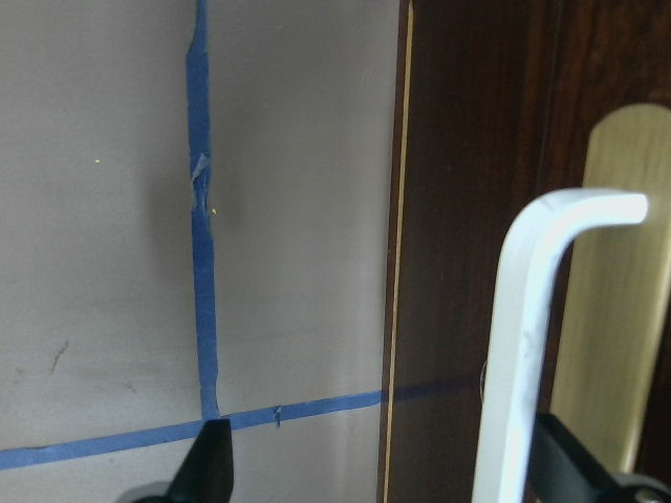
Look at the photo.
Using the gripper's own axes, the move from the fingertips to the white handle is 1.4 inches right, 2.6 inches up and 1.6 inches back.
